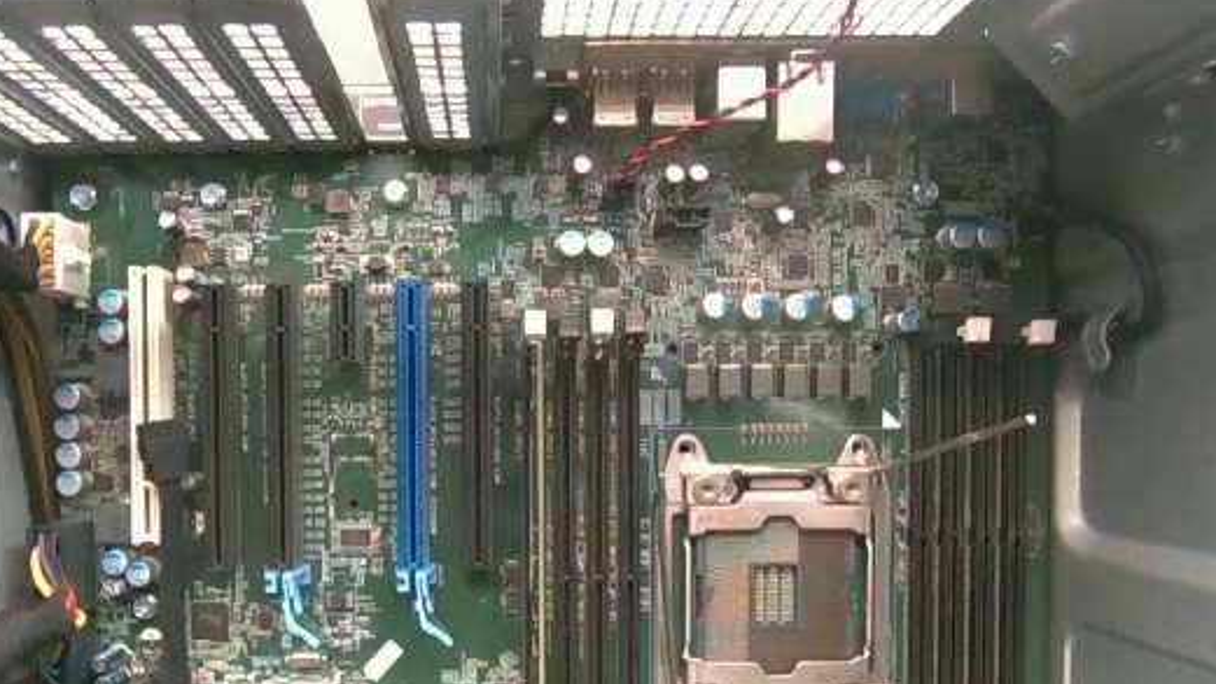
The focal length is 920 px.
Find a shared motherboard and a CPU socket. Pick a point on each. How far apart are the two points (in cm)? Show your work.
Shared motherboard: pixel (547, 423), depth: about 29.3 cm
CPU socket: pixel (776, 552), depth: about 29.4 cm
Offset in the image plane: about 8.4 cm
Depth offset = 29.4 - 29.3 = 0.1 cm
Straight-line distance = sqrt(offset in the image plane^2 + depth offset^2) = sqrt(8.4^2 + 0.1^2) = 8.4 cm
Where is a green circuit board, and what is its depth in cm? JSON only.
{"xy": [304, 222], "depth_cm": 29.4}
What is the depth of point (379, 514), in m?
0.30
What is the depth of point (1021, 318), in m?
0.29
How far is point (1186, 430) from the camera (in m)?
0.25
